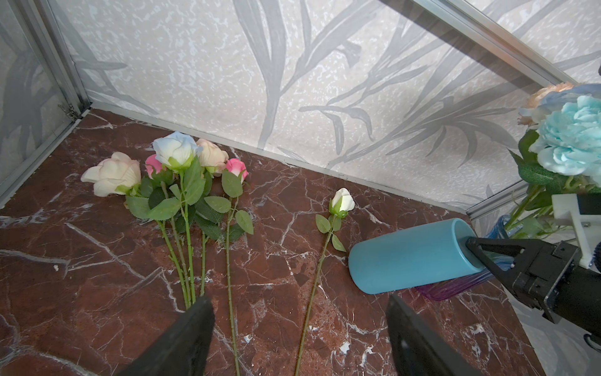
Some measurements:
farther from camera (point (454, 97) vs point (179, 310)) ... Point (454, 97).
sensor-to-point (491, 139) distance ... 55.6 centimetres.
camera-to-point (495, 335) distance ... 51.7 centimetres.
point (205, 196) distance from viewpoint ... 40.3 centimetres.
d(point (179, 310), point (439, 350)) ... 35.9 centimetres.
depth to point (219, 245) ... 38.5 centimetres.
point (454, 97) to point (491, 139) straight line ... 20.0 centimetres.
point (439, 350) depth from viewpoint ... 6.2 centimetres.
